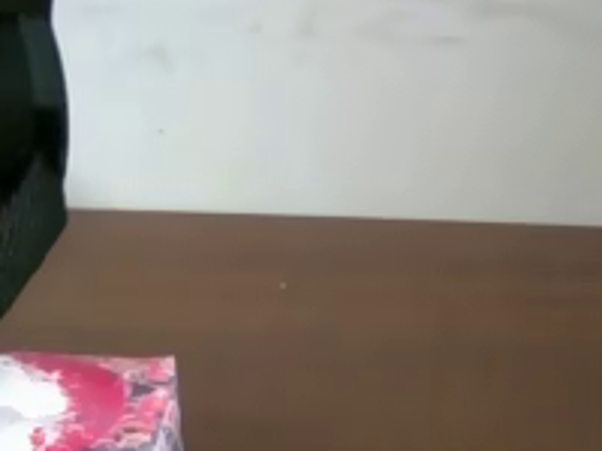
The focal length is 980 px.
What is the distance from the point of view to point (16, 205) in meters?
0.17

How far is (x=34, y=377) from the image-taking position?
339 millimetres

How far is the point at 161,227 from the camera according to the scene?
0.61 m

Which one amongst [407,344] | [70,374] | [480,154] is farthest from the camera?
[480,154]

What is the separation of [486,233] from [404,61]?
0.388ft

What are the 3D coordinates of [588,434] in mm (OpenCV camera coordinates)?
(127, 92, 421)

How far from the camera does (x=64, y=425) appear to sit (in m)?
0.32

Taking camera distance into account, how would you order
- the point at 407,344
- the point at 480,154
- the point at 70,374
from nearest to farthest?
the point at 70,374 → the point at 407,344 → the point at 480,154

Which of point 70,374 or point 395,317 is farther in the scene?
point 395,317

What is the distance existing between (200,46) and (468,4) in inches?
6.25

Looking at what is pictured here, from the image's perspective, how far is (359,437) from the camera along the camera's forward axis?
41.5 centimetres

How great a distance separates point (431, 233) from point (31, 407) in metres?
0.35

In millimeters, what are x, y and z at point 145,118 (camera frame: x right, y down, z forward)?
(-95, -64, 615)

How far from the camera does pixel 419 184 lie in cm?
62.5

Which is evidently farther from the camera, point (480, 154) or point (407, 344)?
point (480, 154)

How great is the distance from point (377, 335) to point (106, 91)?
23.7 cm

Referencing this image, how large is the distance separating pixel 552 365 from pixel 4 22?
1.193ft

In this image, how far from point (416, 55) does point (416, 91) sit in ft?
0.07

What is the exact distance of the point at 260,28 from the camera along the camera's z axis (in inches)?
23.23

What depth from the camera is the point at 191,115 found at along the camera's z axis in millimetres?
613

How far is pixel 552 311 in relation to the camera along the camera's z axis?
525 millimetres

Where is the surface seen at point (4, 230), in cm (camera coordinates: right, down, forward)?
(-4.9, 0.1, 16.5)

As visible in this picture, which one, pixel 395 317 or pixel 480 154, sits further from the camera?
pixel 480 154
